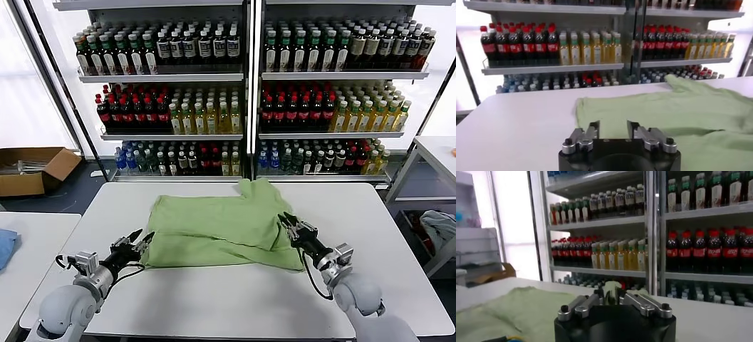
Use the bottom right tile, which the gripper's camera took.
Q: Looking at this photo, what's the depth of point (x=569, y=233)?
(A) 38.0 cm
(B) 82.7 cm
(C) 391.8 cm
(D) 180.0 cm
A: D
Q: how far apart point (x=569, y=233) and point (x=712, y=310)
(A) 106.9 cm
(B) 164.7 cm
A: B
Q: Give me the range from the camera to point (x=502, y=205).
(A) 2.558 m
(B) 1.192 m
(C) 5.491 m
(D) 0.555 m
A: A
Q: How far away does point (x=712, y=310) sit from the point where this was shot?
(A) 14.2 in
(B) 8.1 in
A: A
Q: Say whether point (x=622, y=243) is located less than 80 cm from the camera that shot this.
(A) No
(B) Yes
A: A
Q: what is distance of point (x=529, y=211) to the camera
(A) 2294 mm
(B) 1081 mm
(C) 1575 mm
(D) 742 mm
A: A
